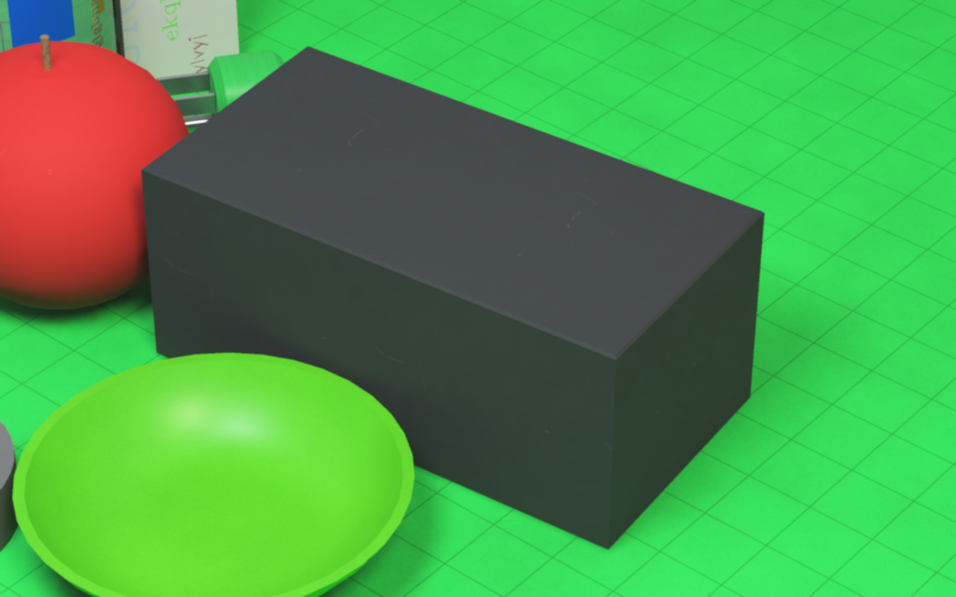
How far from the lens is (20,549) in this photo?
739 millimetres

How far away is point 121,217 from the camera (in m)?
0.784

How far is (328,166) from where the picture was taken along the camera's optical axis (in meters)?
0.767

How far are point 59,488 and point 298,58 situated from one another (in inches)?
5.97

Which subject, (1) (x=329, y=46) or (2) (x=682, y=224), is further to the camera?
(1) (x=329, y=46)

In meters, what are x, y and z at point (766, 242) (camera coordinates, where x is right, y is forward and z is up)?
(0.088, 0.851, 0.017)

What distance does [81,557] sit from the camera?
723mm

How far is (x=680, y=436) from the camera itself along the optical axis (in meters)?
0.755

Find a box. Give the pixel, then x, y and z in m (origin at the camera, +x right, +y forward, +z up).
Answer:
[463,283], at (-0.004, 0.724, 0.004)

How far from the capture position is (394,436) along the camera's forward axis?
741mm

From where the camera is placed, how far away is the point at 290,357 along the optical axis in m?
0.772

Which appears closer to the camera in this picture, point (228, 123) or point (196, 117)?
point (228, 123)

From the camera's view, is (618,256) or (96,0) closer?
(618,256)

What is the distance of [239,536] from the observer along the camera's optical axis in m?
0.737

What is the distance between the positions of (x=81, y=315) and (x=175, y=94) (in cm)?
9.7

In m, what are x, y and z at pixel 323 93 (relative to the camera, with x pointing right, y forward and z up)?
(-0.044, 0.796, 0.058)

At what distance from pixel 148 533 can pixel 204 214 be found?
89 mm

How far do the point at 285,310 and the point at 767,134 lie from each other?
0.206 metres
